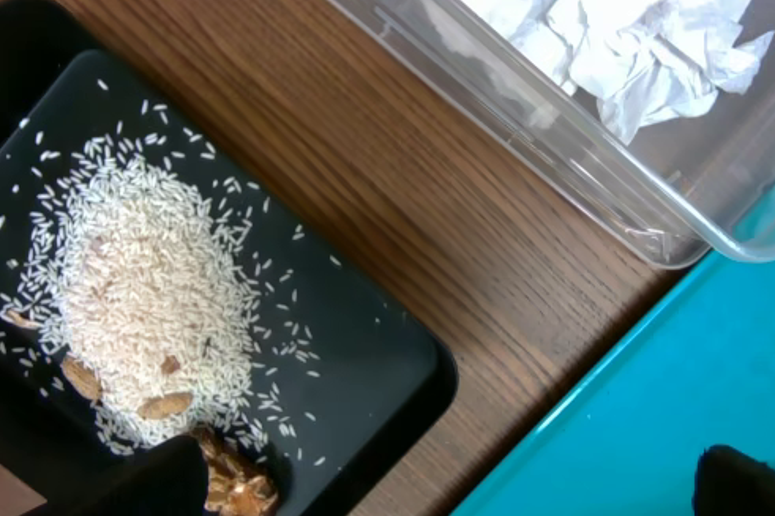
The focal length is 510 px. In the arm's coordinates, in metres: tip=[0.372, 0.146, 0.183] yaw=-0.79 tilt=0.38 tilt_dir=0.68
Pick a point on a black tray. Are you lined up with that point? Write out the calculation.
Black tray: at (29, 67)
Going straight down, the gripper lands at: (437, 318)
Offset right in the image ~ -0.203 m
Offset up in the image ~ 0.126 m
Image right, in the arm's axes = (cos(yaw), sin(yaw)) = (cos(-0.79), sin(-0.79)) = (0.704, -0.710)
Image up, in the arm's axes = (-sin(yaw), cos(yaw)) = (0.710, 0.704)
Move = offset right * image right + offset up * image up = -0.203 * (0.704, -0.710) + 0.126 * (0.710, 0.704) = (-0.053, 0.233) m
Target = tip + move = (0.372, 0.146) + (-0.053, 0.233) = (0.319, 0.379) m
Distance to move = sqrt((-0.053)**2 + 0.233**2) = 0.239 m
Lined up (within 0.02 m)? 0.239 >= 0.02, so no
